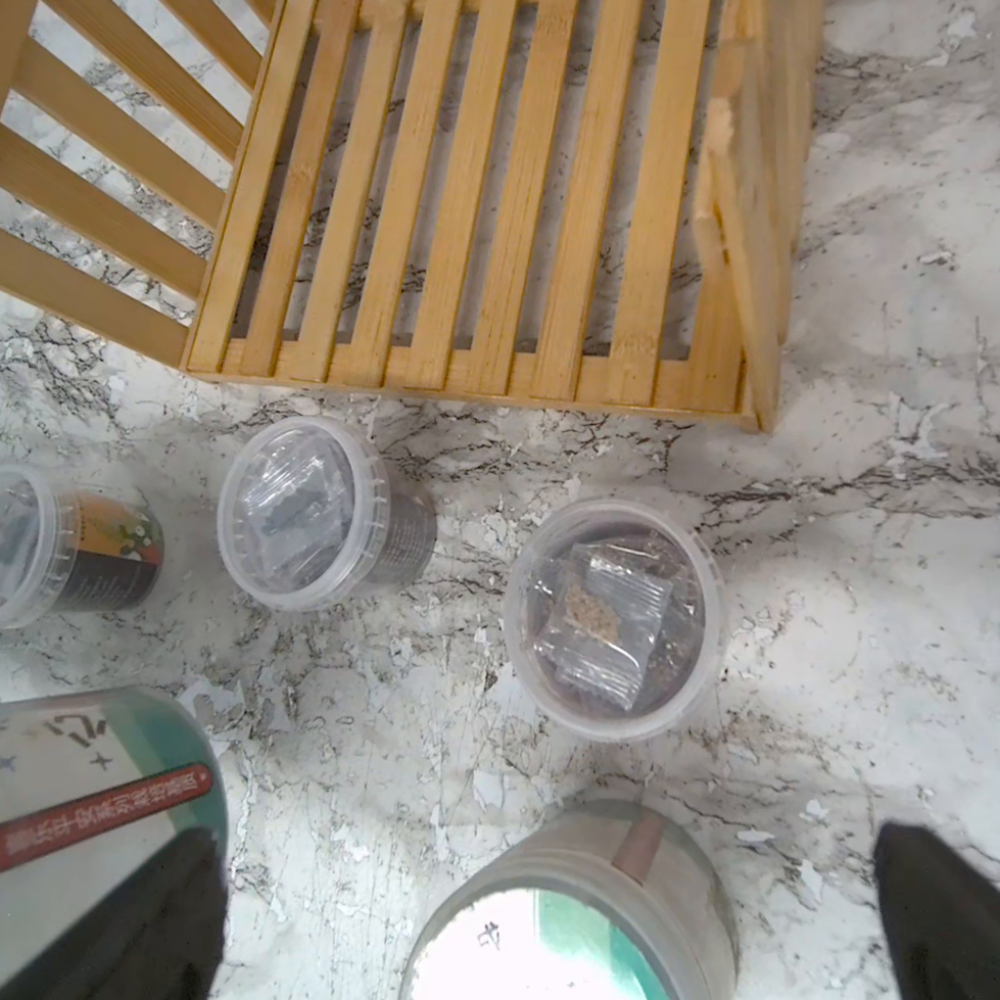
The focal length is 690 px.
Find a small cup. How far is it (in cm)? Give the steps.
Position in the image: (327, 524)
Edge pixels: (294, 418), (346, 597)
Size in the image = √((346 - 294)² + (597 - 418)²) = 186 px
True size ≈ 6.8 cm
Depth = focal length · true size / size in the image = 690 · 6.8 / 186 = 25.2 cm
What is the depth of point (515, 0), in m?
0.33
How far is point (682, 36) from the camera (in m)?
0.29
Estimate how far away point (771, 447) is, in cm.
26.4
